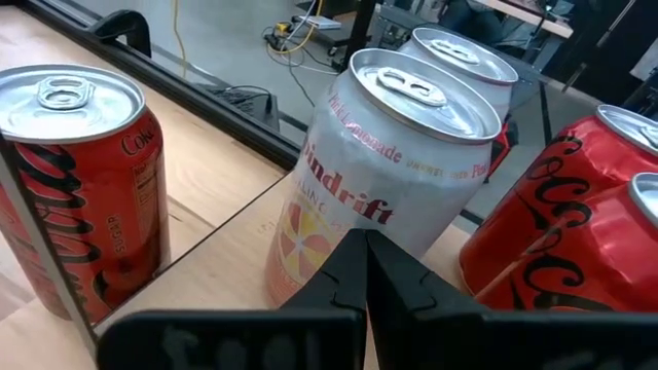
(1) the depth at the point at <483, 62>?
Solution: 16.3 cm
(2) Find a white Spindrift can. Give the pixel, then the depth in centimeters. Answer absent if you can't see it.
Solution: <386, 176>, 10.0 cm
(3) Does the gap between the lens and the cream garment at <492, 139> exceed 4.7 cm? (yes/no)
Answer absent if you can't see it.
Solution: absent
